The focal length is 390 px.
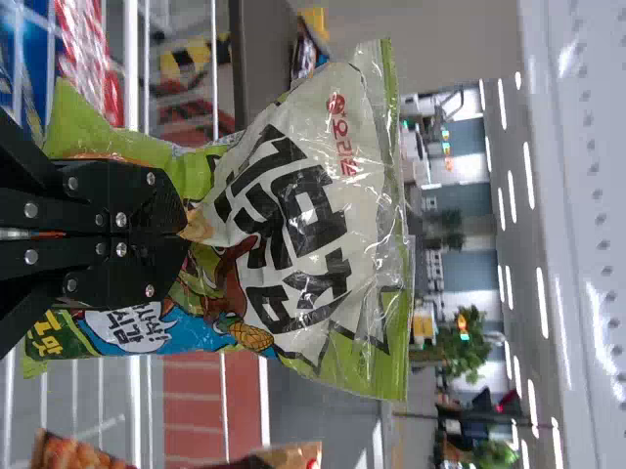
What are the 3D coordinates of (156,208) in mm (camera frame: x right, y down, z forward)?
(-64, -9, 152)

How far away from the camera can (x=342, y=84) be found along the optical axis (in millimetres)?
187

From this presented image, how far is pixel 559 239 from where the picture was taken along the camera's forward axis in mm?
233

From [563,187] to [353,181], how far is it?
0.146m

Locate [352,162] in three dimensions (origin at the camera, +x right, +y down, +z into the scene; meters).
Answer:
(0.016, -0.032, 0.178)

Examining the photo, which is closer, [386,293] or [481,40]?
[386,293]

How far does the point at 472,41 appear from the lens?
158.4 centimetres

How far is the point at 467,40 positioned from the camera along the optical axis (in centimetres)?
158.5

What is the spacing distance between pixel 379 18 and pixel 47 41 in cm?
141.7

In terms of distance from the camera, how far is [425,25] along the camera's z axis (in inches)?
59.48

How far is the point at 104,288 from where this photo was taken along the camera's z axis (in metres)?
0.126

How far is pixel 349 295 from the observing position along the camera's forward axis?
0.176m

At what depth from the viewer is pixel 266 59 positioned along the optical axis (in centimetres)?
110.4

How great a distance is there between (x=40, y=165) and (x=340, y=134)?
119 mm

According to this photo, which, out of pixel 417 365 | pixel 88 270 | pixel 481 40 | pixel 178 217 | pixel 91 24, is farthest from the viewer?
pixel 417 365

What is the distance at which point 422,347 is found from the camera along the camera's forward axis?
23.857ft

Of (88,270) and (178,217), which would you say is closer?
(88,270)

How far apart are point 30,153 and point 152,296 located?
6.9 centimetres

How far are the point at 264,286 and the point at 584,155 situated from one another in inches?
8.11

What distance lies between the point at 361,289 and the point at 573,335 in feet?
0.474

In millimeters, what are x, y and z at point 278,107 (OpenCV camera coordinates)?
(-20, -63, 194)

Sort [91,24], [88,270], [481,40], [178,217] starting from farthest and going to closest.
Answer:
1. [481,40]
2. [91,24]
3. [178,217]
4. [88,270]

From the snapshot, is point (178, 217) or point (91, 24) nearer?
point (178, 217)
